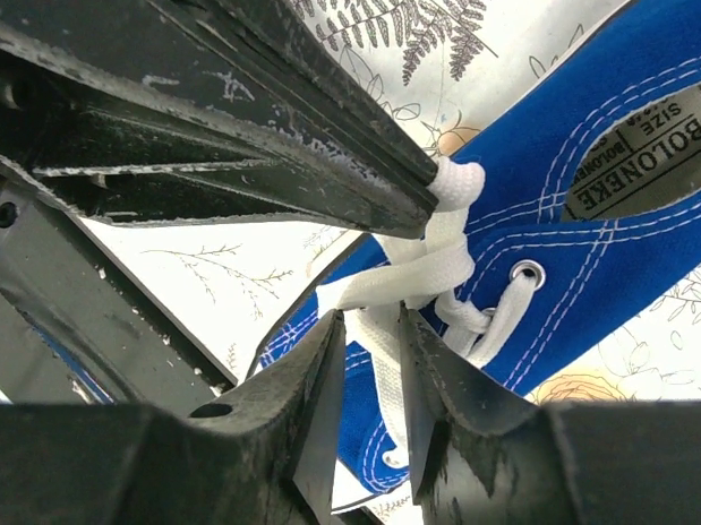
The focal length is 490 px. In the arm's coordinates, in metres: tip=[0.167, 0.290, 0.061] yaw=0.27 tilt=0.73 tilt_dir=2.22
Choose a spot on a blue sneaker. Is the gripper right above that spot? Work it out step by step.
Blue sneaker: pixel (681, 118)
Spot straight below the gripper: (371, 319)
Gap right in the picture ≈ 0.086 m
Gap up in the picture ≈ 0.059 m
Picture right, in the arm's axes = (cos(yaw), sin(yaw)) = (cos(0.27), sin(0.27)) = (0.964, 0.267)
Picture up, in the arm's axes = (-sin(yaw), cos(yaw)) = (-0.267, 0.964)
Move = gap right × picture right + gap up × picture up = 0.086 × (0.964, 0.267) + 0.059 × (-0.267, 0.964) = (0.067, 0.080) m
New position = tip + move = (0.167, 0.290) + (0.067, 0.080) = (0.234, 0.370) m
Length of the move = √(0.067² + 0.080²) = 0.104 m
Lined up (within 0.02 m)? 0.104 ≥ 0.02, so no
